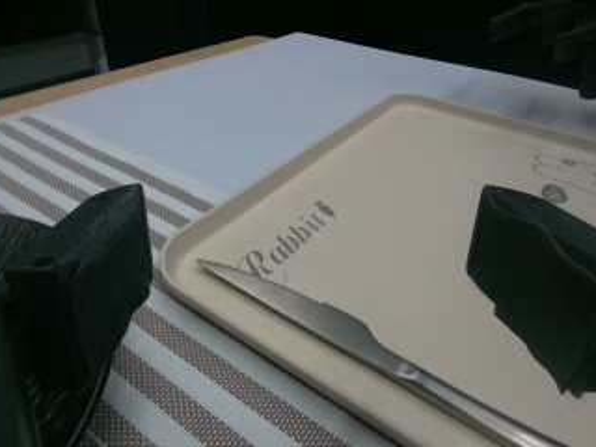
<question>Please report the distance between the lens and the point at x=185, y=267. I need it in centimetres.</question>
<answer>22.9 centimeters</answer>
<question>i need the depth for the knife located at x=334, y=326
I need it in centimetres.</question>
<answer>20.5 centimeters</answer>
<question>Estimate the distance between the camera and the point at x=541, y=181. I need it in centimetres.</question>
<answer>35.5 centimeters</answer>
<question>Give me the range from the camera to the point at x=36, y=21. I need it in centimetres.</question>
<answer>153.9 centimeters</answer>
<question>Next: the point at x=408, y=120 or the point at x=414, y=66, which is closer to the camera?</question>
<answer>the point at x=408, y=120</answer>
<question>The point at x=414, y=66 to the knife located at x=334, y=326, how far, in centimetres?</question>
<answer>54.7 centimeters</answer>
